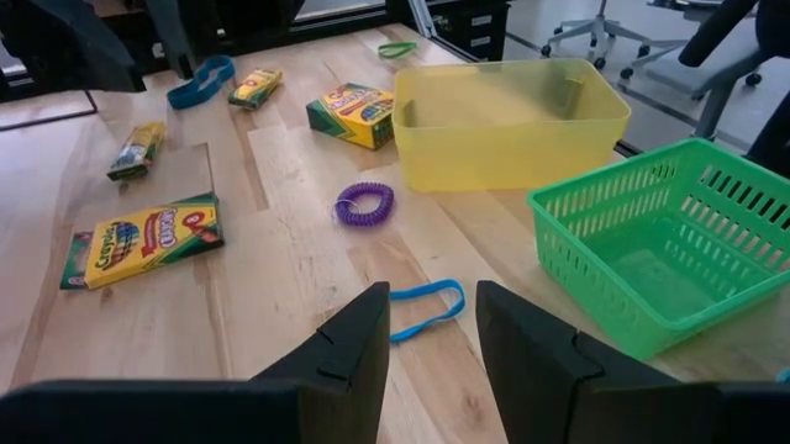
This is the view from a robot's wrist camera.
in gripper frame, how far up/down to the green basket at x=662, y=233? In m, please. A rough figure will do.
Move the gripper 0.05 meters down.

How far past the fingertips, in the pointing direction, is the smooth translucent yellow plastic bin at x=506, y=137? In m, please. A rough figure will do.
Around 0.22 meters to go.

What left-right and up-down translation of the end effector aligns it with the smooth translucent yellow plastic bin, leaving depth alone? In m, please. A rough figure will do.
Jog 0.07 meters right and 0.01 meters up.

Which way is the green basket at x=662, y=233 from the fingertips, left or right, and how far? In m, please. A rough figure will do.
0.19 meters right, more or less.

